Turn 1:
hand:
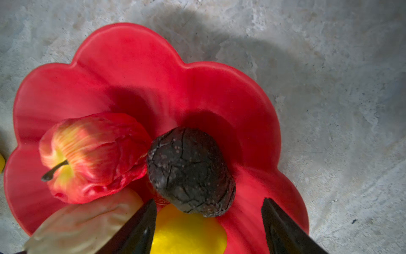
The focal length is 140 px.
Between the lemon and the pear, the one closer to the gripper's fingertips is the lemon.
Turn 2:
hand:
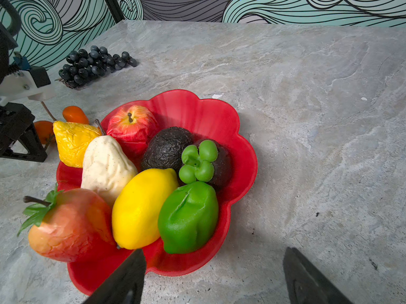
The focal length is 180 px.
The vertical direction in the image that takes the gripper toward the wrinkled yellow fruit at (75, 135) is up.
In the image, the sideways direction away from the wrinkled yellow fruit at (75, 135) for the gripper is right.
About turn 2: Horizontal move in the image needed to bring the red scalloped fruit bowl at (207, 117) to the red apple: left.
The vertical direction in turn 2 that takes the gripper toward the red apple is up.
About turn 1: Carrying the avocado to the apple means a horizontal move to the left in the frame.
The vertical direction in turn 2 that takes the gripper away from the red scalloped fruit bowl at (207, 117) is down.
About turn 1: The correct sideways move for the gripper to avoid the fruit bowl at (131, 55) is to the right.
